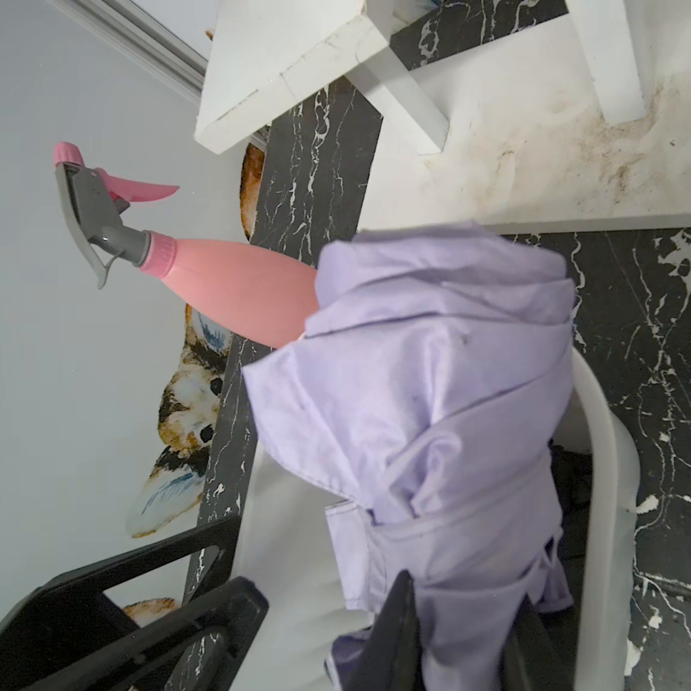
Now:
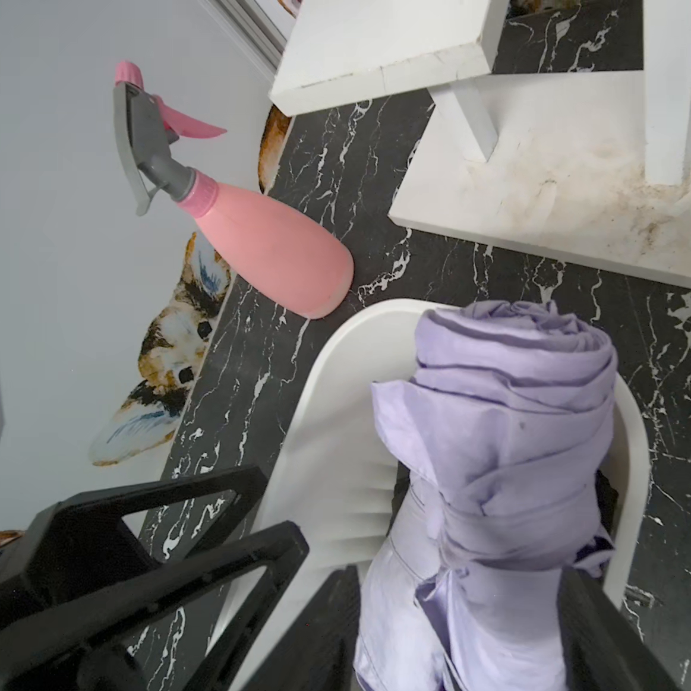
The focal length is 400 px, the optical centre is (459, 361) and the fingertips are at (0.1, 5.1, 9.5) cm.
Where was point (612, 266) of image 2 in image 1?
[588, 224]
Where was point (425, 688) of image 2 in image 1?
out of view
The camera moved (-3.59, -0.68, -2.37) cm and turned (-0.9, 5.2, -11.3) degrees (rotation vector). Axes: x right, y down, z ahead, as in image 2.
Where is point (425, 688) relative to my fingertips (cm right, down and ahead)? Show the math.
Same point in image 1: out of view, so can't triangulate
Depth by eye ≈ 17.3 cm
Right of the camera ≈ -1.5 cm
Down from the camera ≈ 13.2 cm
Offset = (right, down, depth) − fingertips = (-1.5, 13.2, 17.3) − (0.1, 5.1, 9.5) = (-1.6, 8.1, 7.8) cm
Is that point where the fingertips would close? no
